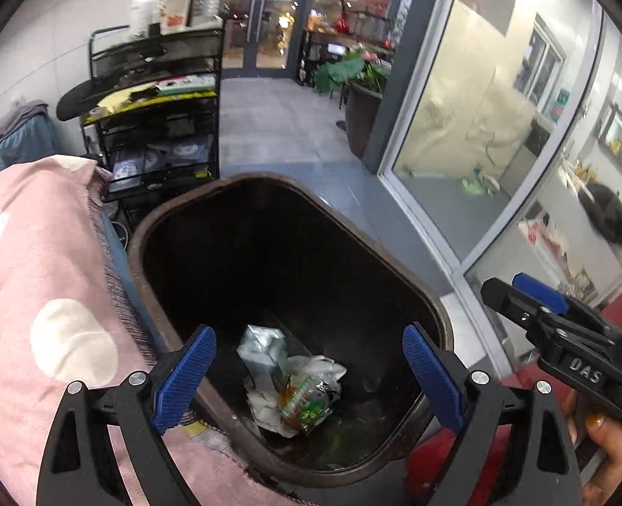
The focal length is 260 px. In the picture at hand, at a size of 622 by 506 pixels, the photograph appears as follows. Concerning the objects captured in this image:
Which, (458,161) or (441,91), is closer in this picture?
(441,91)

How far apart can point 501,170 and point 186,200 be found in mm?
2651

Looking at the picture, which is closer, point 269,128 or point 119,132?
point 119,132

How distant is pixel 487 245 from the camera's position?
34.58 inches

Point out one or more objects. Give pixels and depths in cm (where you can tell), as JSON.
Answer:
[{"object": "dark brown trash bin", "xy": [397, 268], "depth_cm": 24.3}, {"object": "pink dotted bed cover", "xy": [40, 277]}, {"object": "black wire rack", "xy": [160, 114]}, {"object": "potted plant", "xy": [359, 85], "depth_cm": 154.4}, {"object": "glass partition", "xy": [476, 152]}]

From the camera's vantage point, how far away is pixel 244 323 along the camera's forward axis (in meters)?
0.482

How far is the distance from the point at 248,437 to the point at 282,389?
24.1 cm

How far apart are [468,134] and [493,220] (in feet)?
2.129

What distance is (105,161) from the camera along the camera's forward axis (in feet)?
1.693

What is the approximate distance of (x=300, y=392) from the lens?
0.336m

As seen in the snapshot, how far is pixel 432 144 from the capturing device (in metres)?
1.419

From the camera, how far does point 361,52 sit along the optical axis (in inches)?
66.58

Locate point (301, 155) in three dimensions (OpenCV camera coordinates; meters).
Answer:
(-0.073, -0.730, 1.824)

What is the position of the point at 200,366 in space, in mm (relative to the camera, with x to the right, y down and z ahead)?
(-45, 47, 91)

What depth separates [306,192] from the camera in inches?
11.42

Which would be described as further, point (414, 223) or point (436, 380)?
point (414, 223)

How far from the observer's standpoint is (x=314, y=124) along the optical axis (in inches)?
90.55

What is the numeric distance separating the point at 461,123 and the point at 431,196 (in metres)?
0.590
